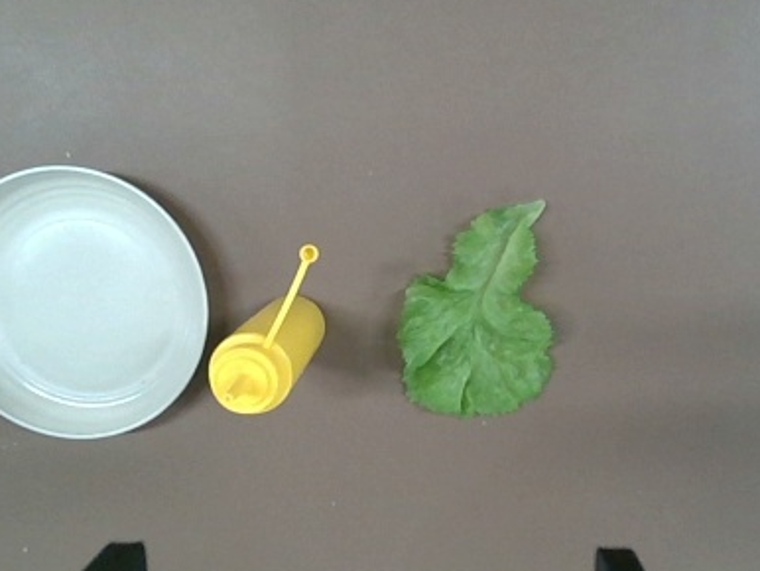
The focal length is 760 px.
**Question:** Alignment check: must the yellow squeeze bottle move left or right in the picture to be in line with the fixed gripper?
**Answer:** right

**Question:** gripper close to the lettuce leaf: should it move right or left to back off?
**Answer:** left

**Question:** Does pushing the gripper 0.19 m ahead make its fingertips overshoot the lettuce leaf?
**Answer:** nope

